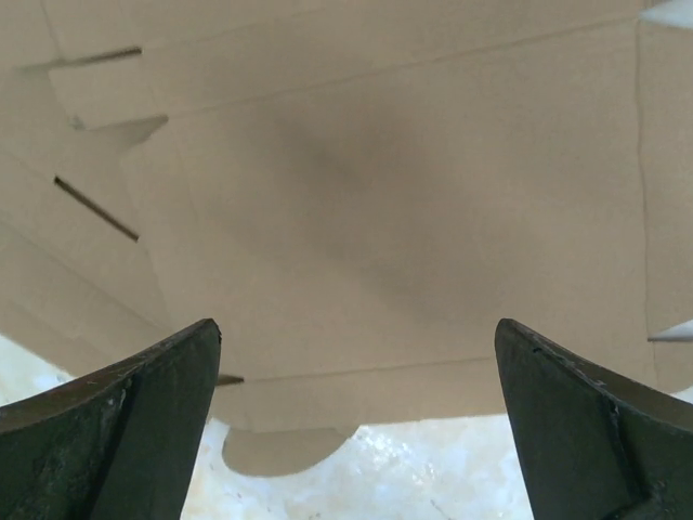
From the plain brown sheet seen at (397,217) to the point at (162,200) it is 0.108 meters.
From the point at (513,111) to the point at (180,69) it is 0.141 meters.
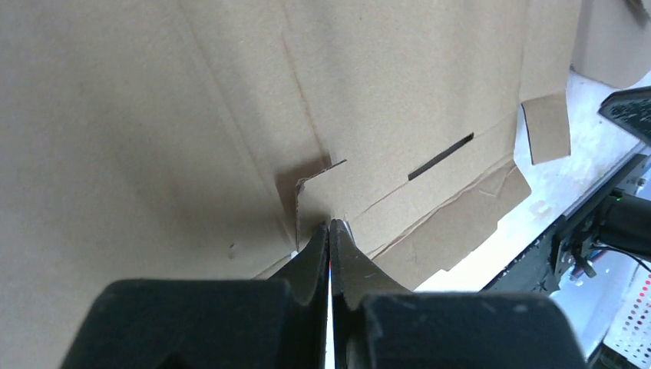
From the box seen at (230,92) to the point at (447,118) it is 0.113 meters.
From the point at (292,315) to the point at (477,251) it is 0.253 meters.
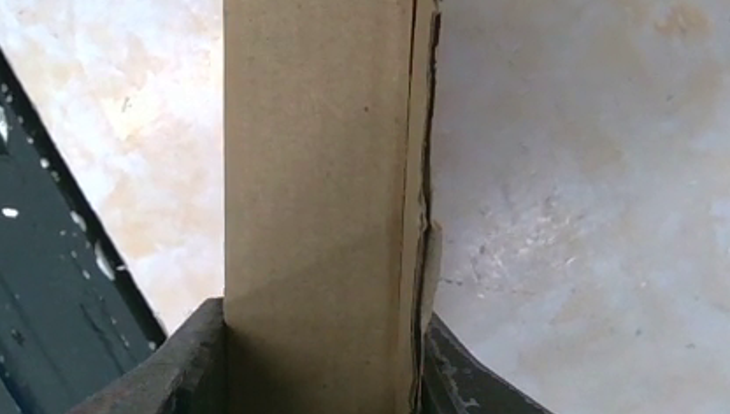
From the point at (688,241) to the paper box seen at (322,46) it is 0.190 meters.
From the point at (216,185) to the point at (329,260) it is 0.157 meters.
